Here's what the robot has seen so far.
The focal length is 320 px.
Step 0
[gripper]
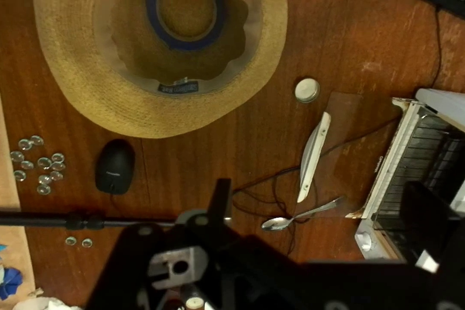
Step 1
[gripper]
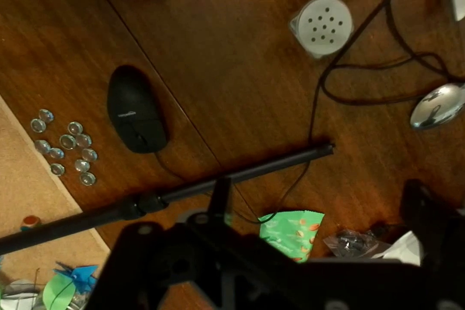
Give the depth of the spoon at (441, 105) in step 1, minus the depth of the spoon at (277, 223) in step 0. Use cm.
-35.4
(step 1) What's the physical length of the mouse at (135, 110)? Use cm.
10.5
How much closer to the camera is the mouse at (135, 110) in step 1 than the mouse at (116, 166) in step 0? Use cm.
17.7
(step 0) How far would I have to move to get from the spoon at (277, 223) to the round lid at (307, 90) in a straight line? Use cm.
30.3
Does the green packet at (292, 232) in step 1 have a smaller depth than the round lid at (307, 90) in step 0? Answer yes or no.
Yes.
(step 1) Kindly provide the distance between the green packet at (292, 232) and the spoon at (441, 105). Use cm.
23.4
